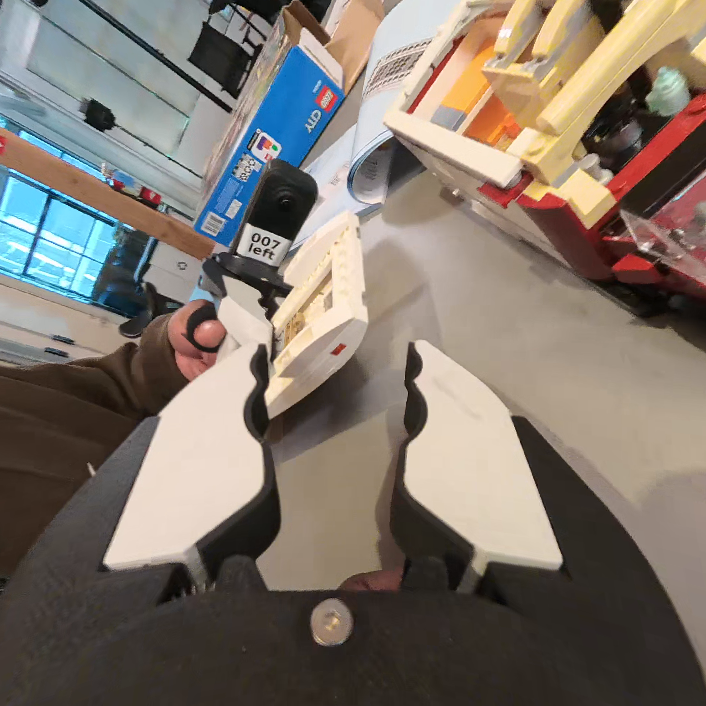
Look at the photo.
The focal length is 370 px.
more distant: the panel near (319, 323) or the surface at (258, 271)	The surface at (258, 271).
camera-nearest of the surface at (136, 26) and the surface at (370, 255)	The surface at (370, 255).
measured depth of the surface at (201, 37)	373 centimeters.
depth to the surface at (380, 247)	28 centimeters.
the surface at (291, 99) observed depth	44 centimeters.
